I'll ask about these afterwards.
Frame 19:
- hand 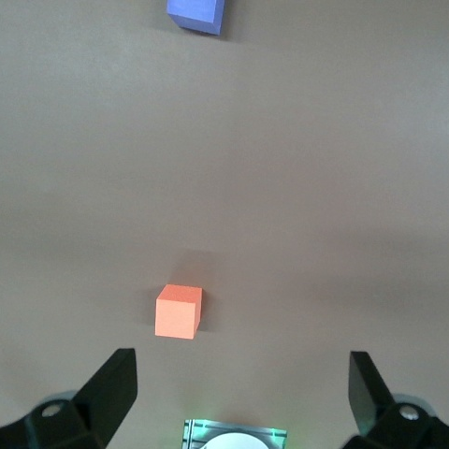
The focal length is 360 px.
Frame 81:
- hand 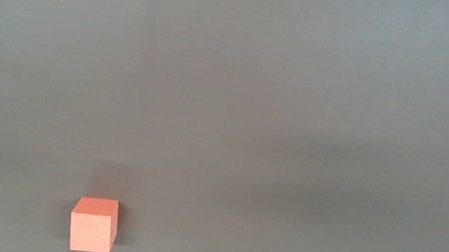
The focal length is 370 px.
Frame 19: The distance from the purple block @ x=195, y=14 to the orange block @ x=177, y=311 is 416 millimeters.
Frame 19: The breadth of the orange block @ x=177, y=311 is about 69 millimeters.
